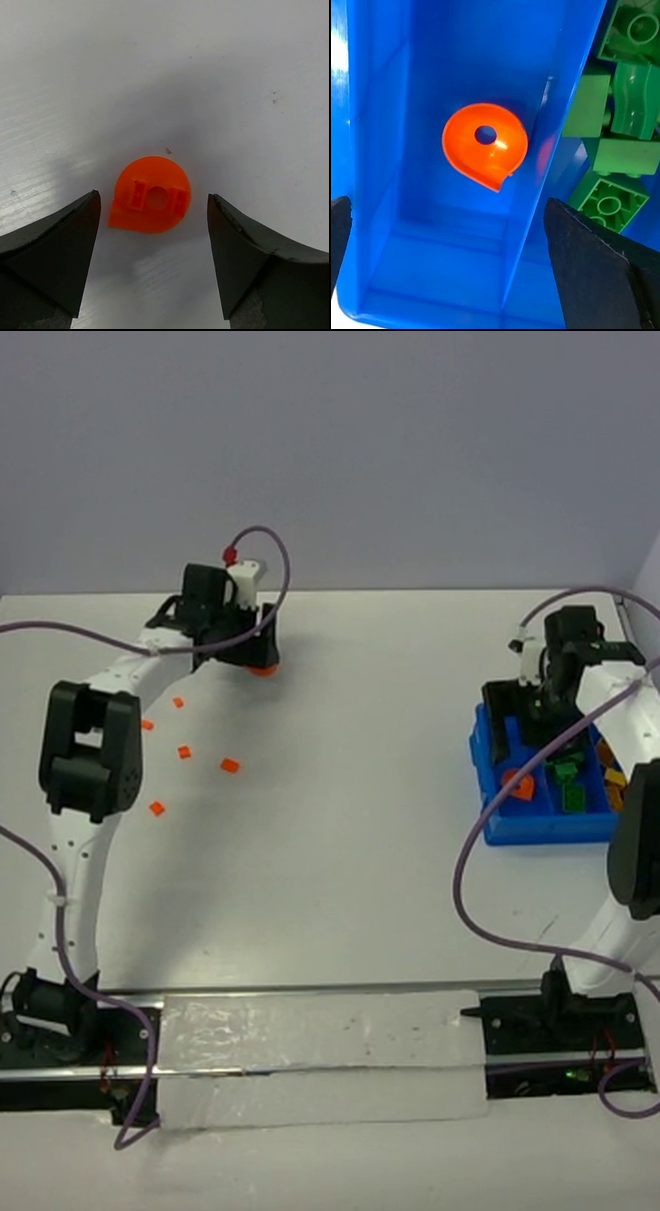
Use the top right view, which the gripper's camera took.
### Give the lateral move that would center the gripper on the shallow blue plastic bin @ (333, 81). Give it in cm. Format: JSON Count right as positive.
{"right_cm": -3.9}

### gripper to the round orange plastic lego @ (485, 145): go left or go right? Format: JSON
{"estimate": "right"}

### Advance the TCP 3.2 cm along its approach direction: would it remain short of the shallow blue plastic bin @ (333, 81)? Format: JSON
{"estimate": false}

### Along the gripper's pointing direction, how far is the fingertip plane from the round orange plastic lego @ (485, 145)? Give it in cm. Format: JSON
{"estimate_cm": 5.8}

